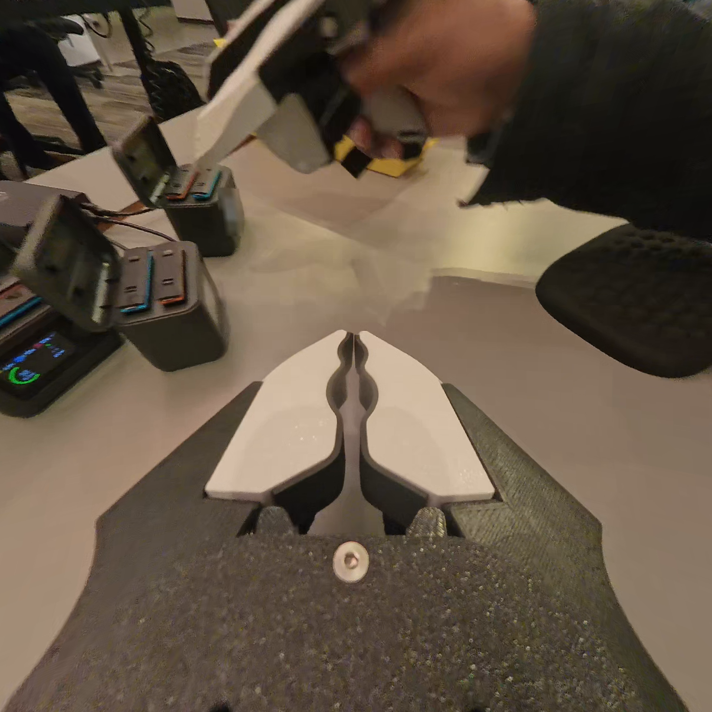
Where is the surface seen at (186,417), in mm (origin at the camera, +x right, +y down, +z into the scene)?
(-104, 38, 184)

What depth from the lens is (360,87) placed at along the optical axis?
15.9 cm

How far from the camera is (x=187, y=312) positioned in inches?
6.74

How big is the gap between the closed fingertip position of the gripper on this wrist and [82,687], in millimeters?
122

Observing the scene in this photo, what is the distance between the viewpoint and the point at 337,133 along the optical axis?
0.562ft

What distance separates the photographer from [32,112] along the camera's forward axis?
2490 millimetres

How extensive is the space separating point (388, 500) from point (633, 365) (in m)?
0.234

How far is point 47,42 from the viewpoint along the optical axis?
1.459 metres

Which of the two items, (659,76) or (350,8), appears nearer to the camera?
(350,8)

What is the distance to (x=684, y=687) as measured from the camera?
118 mm

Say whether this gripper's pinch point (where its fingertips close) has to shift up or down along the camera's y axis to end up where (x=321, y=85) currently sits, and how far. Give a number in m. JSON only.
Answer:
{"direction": "up", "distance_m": 0.125}

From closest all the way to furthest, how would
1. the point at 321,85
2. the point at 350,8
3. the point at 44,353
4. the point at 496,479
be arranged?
the point at 496,479 < the point at 350,8 < the point at 321,85 < the point at 44,353

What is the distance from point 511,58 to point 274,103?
12.7 centimetres

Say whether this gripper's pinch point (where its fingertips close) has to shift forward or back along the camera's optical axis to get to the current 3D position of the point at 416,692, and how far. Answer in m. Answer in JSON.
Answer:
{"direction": "back", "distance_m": 0.106}

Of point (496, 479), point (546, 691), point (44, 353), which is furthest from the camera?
point (44, 353)

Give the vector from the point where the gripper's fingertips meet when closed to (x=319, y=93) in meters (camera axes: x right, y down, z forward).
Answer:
(-0.017, -0.123, 0.007)

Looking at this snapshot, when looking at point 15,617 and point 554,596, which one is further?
point 15,617

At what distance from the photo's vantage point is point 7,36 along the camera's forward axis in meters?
1.351

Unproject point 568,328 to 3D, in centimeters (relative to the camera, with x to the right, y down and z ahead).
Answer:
(16.5, -2.2, 23.2)

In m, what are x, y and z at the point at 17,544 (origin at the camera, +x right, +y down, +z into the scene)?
(-0.162, 0.090, 0.143)

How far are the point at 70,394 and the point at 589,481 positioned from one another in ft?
1.039

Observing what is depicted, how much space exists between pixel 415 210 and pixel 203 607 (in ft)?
1.204

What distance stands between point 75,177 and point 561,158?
20.58 inches

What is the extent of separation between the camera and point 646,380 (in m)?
0.205

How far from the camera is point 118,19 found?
341.4 cm

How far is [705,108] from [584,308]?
11.6cm

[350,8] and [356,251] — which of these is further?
[356,251]
